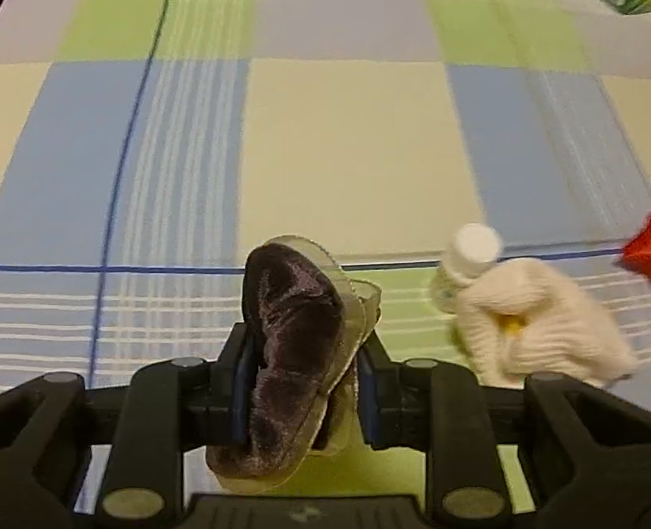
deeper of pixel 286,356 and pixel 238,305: pixel 238,305
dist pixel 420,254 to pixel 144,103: 20.3 centimeters
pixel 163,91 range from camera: 37.0 centimeters
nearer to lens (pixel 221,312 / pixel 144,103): pixel 221,312
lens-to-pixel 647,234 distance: 32.3 centimeters
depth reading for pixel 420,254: 32.6 centimeters
